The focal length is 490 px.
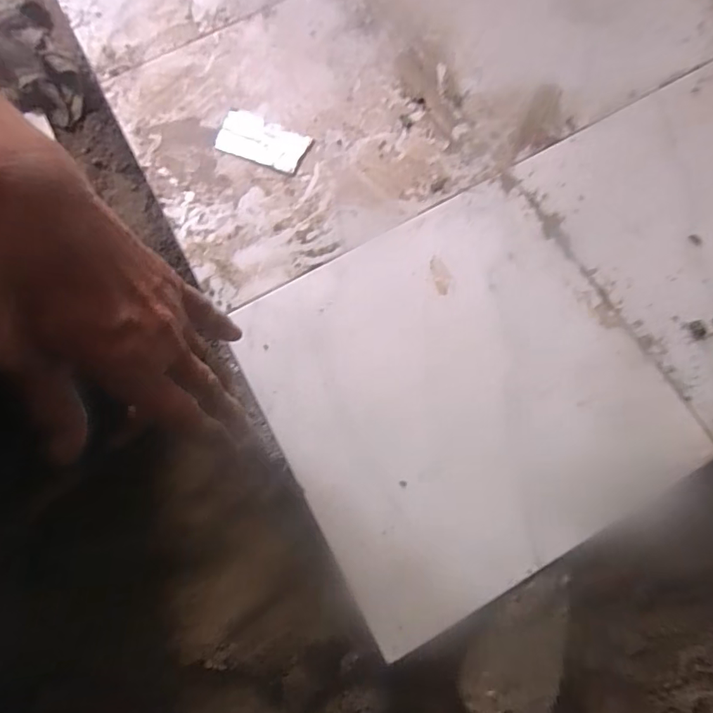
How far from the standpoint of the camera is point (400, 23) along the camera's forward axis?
0.672 meters

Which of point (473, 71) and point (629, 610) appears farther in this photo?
point (473, 71)

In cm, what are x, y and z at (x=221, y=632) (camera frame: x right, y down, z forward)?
(-14.2, 29.0, 52.1)

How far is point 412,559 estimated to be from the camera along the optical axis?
48.8 centimetres

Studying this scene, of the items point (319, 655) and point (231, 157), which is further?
point (231, 157)

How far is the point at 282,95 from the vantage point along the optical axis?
0.644m

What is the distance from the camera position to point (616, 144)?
1.971 ft

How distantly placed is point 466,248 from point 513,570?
350 mm

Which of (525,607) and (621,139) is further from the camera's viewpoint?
(621,139)

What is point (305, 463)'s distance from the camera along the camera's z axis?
515 mm

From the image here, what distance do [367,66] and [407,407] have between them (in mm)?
472

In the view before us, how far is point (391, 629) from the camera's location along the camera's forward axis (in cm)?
46.9

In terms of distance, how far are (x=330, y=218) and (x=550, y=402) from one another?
0.334 meters

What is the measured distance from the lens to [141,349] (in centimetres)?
23.6

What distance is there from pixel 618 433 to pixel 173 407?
1.458 ft

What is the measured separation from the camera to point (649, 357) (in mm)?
525

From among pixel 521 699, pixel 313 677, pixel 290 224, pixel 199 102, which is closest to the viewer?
pixel 521 699

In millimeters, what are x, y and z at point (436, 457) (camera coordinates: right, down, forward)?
(84, 104, 504)

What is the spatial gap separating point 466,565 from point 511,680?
0.354 ft

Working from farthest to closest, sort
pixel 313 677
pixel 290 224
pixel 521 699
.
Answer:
pixel 290 224, pixel 313 677, pixel 521 699

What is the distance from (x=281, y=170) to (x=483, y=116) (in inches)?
10.75

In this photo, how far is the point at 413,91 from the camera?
0.641m

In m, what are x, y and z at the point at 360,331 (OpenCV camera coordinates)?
(0.005, -0.029, 0.553)
